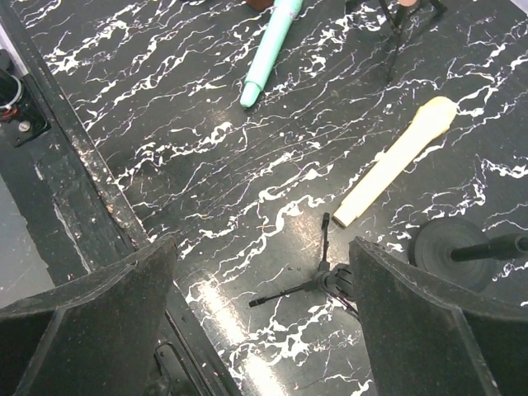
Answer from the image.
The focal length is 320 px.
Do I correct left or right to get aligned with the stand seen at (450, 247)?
right
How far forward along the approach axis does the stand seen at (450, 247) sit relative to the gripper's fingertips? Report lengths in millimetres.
150
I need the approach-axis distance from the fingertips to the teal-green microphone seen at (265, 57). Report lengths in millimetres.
420
